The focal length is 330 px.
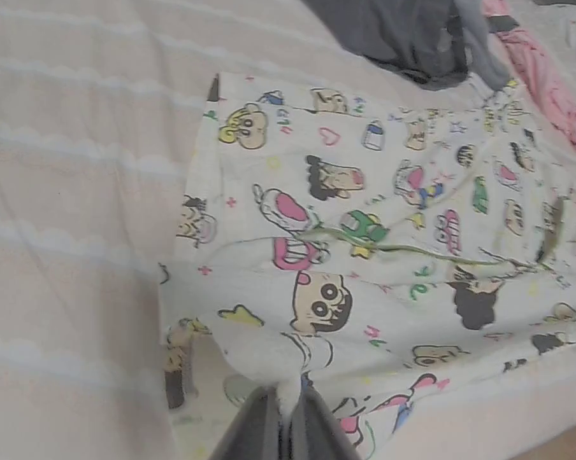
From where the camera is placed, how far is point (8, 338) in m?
0.17

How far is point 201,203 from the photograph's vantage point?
24.3cm

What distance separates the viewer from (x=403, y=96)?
1.281 ft

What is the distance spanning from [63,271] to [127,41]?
0.24m

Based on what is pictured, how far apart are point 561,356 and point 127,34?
0.61m

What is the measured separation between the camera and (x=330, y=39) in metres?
0.39

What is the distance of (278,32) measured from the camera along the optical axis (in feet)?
1.18

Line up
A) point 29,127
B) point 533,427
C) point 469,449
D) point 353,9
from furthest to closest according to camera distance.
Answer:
point 353,9
point 533,427
point 469,449
point 29,127

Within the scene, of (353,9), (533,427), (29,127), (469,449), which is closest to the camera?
(29,127)

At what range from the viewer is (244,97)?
29.1 centimetres

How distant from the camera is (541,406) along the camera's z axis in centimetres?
28.4

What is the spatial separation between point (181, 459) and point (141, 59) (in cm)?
33.4

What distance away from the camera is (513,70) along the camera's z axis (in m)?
0.60

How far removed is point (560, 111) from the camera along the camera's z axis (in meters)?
0.54

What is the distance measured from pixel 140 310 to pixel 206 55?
0.26 meters

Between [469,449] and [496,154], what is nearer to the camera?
[469,449]

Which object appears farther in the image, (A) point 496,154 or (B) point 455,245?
(A) point 496,154

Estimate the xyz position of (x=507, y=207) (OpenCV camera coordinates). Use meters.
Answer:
(0.271, -0.027, 0.364)

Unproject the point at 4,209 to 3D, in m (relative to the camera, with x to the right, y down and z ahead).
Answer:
(-0.205, -0.013, 0.193)

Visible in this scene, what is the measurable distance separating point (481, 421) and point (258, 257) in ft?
0.84

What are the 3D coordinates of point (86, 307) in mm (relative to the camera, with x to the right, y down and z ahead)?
(-130, 51, 192)

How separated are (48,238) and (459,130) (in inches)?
17.59

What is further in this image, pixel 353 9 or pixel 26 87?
pixel 353 9
